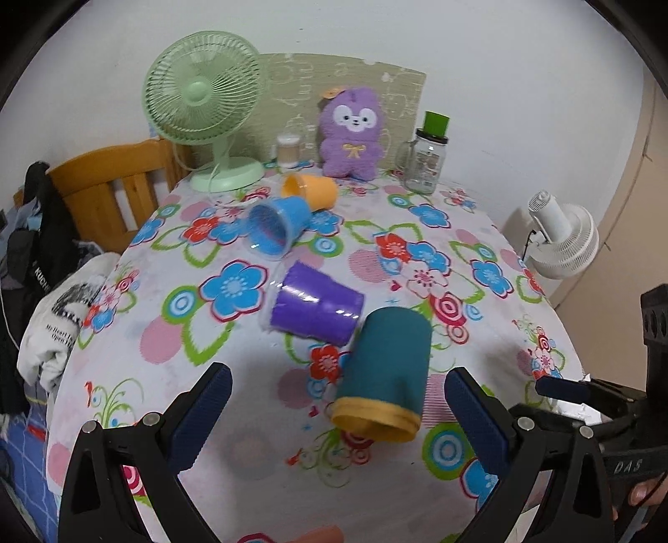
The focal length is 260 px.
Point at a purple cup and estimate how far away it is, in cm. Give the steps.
Location: (314, 306)
Endpoints: (278, 292), (360, 316)
Apparent span = √((360 - 278)² + (316 - 292)²) = 85 px
True span ≈ 7.1 cm
Depth = focal length × true span / apparent span = 260 × 7.1 / 85 = 21.7 cm
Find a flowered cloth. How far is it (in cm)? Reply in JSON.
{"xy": [274, 474], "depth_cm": 16.0}
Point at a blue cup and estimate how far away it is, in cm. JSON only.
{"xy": [272, 240], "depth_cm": 33.6}
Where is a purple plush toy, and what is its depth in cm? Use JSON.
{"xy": [351, 121], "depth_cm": 45.2}
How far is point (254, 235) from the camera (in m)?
0.329
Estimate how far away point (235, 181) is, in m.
0.456
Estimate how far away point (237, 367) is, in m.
0.221
